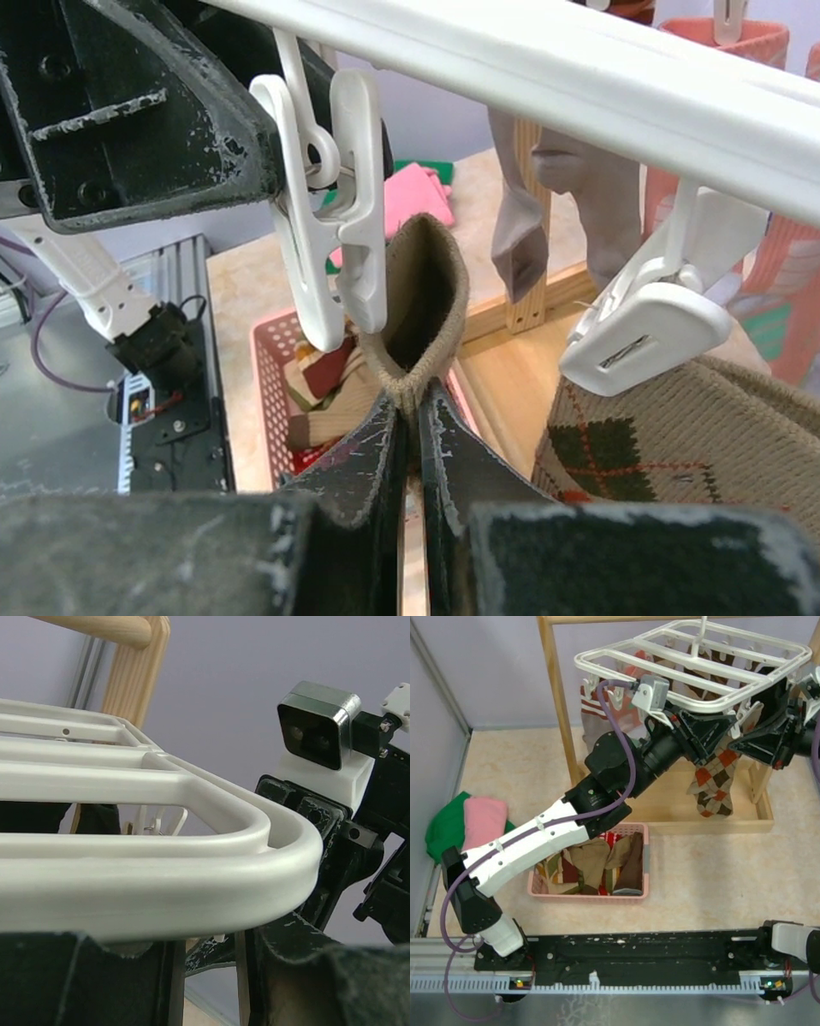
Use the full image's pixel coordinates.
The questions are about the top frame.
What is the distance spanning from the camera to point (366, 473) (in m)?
0.084

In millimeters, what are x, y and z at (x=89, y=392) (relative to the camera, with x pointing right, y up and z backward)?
(-444, -116, -780)

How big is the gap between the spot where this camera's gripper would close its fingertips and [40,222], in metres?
0.516

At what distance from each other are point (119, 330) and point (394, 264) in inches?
22.93

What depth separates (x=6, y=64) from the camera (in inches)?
5.21

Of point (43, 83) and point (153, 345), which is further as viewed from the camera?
point (153, 345)

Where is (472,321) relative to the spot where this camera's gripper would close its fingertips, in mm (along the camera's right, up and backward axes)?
(74, 5, -524)

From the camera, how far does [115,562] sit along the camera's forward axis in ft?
0.103

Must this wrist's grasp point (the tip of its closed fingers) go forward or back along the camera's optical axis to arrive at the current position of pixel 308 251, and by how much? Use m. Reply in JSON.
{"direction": "back", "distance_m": 0.041}

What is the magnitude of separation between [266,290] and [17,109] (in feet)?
2.379

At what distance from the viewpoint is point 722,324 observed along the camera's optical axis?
0.339 feet

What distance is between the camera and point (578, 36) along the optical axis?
81mm

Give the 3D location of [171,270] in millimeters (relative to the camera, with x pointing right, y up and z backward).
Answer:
(-390, 62, -925)

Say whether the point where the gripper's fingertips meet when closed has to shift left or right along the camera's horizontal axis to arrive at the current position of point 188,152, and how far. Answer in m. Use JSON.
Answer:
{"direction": "left", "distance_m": 0.047}

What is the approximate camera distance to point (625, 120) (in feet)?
0.261

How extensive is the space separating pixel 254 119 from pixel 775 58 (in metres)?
0.302

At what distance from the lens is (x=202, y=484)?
649 mm

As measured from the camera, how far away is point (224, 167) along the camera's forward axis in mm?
105

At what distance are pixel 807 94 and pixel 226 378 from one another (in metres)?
0.752

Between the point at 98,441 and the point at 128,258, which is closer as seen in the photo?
the point at 98,441

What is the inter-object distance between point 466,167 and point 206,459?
605 mm

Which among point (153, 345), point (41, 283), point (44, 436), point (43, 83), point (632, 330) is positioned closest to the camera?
point (632, 330)

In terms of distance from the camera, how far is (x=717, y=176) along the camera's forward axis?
7.8 cm

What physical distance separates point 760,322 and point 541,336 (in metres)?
0.262

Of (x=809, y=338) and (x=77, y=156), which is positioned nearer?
(x=77, y=156)

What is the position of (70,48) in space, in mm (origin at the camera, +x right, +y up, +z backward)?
(-83, 63, -137)

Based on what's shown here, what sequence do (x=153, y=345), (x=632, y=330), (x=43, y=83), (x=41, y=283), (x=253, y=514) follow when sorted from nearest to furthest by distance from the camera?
(x=253, y=514)
(x=632, y=330)
(x=43, y=83)
(x=153, y=345)
(x=41, y=283)
